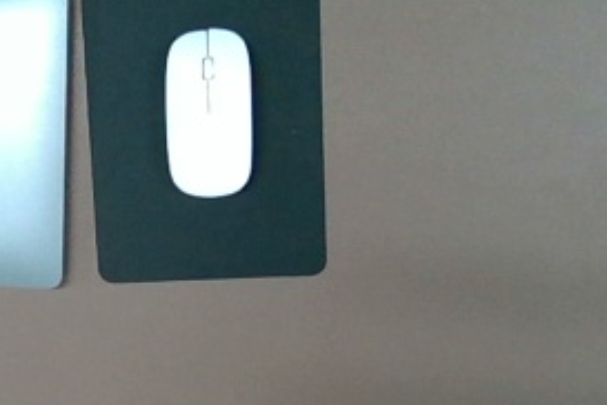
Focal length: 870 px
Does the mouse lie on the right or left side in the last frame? left
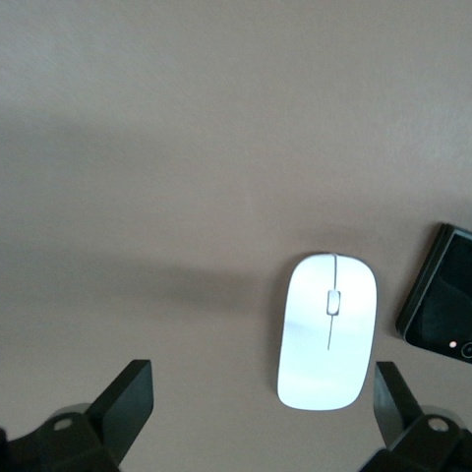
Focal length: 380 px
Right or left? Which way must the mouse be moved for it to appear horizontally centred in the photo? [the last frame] left
